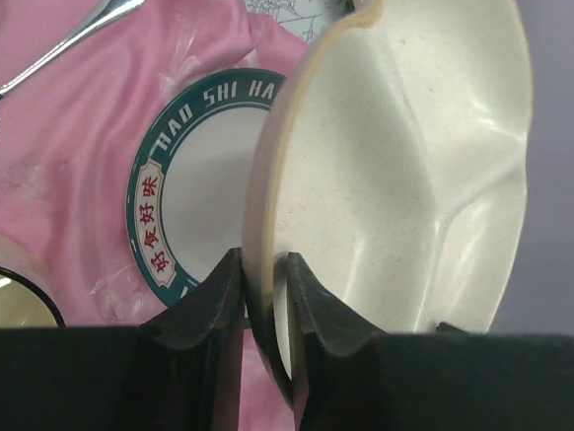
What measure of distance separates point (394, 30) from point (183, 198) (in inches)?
6.87

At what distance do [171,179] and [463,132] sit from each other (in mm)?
184

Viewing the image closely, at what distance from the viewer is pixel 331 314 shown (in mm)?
87

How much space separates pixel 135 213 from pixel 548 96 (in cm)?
45.6

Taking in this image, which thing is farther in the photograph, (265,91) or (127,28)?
(265,91)

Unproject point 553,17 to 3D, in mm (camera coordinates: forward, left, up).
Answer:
(416, -280, 209)

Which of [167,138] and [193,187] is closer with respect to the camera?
[167,138]

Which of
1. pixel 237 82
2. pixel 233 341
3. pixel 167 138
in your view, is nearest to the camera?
pixel 233 341

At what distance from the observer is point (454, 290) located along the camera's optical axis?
0.242 m

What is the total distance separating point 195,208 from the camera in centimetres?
28.1

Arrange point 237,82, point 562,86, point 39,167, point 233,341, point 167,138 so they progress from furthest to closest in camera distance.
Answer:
point 562,86 > point 237,82 > point 167,138 > point 39,167 > point 233,341

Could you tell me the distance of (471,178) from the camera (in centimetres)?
20.9

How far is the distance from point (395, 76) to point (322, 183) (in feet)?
0.178

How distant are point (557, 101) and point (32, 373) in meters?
0.534

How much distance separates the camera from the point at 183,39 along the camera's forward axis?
25.0cm

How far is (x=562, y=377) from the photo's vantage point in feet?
0.106

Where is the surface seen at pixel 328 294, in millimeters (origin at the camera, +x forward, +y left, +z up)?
(100, -11, -20)

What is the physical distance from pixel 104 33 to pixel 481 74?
0.219 m

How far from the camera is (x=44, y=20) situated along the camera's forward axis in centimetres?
21.0

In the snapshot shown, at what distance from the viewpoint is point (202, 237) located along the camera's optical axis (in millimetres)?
288

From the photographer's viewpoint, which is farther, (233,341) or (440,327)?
(440,327)

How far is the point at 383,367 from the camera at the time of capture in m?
0.032

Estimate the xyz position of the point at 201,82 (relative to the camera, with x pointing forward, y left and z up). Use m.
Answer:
(0.253, 0.057, 0.088)
